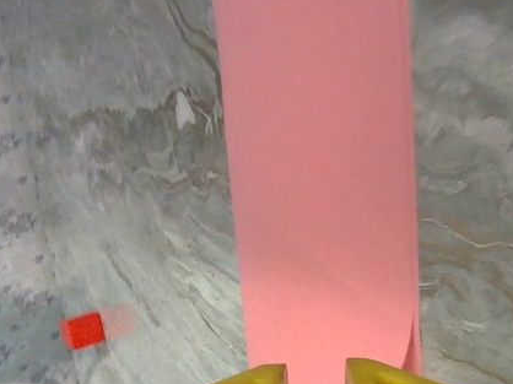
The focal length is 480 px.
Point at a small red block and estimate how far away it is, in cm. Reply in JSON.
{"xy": [82, 331], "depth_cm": 46.7}
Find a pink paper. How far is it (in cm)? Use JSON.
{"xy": [312, 11], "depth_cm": 14.6}
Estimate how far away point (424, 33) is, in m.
0.117
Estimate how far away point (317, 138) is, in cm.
15.4
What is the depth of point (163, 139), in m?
0.261
